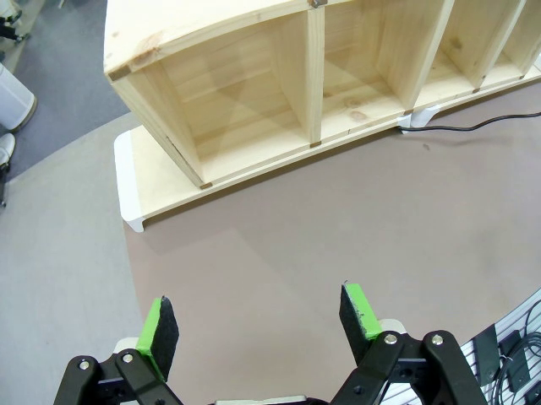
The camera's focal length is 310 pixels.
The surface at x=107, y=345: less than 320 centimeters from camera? Yes.
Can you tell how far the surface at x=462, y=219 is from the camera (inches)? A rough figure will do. About 19 inches.
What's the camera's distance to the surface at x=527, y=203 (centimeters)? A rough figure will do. About 47 centimeters.
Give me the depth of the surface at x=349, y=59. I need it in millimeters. About 536 millimeters.
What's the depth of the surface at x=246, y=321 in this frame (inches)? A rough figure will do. About 19 inches.
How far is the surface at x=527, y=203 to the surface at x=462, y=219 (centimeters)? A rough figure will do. About 18 centimeters.
